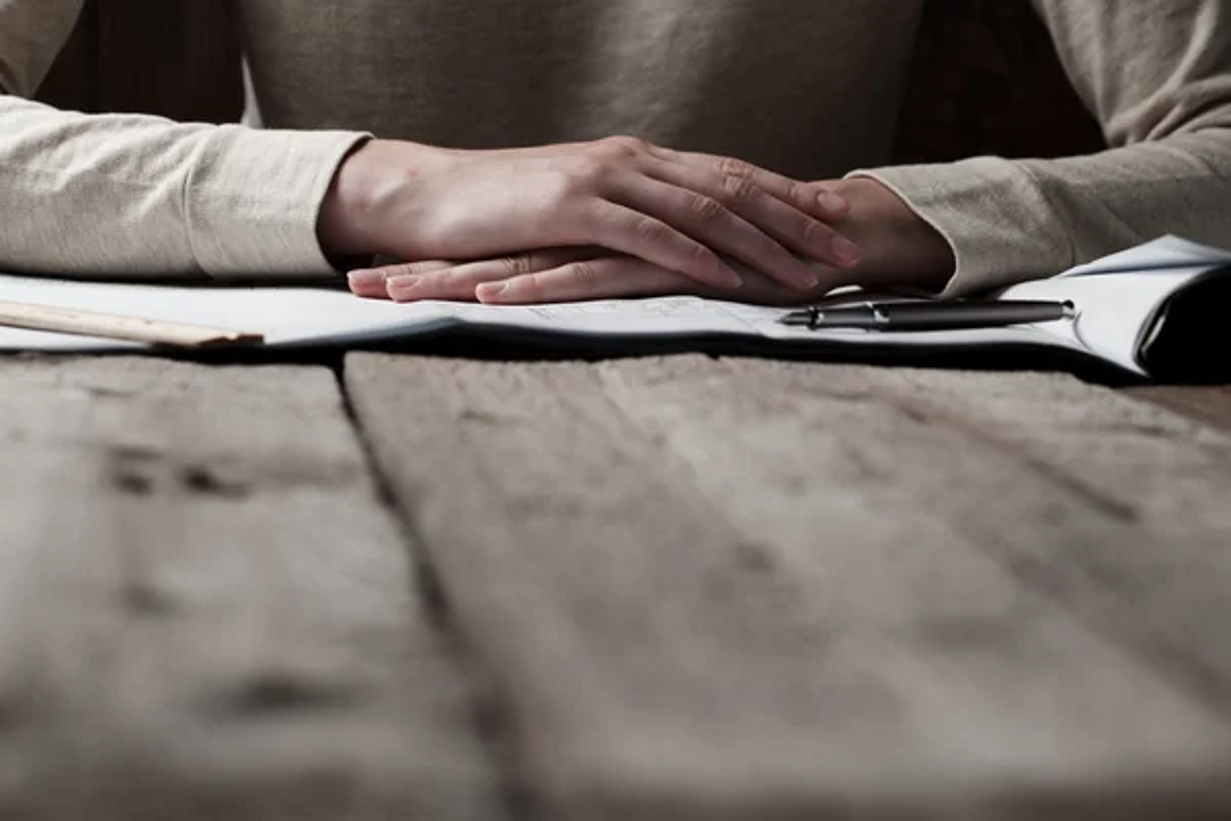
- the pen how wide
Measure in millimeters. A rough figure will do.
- about 11mm
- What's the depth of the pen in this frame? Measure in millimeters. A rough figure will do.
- about 857mm
